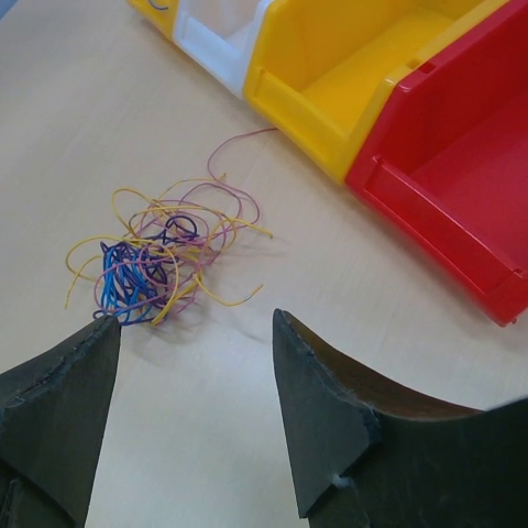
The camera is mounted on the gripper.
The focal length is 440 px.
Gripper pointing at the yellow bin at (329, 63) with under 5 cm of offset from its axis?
no
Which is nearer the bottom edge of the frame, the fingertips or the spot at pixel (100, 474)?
the spot at pixel (100, 474)
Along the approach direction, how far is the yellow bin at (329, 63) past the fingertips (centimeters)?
27.2 cm
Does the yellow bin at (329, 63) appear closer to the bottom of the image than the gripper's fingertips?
no
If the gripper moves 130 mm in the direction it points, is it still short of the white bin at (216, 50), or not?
yes
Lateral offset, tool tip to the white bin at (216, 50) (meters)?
0.012 m right
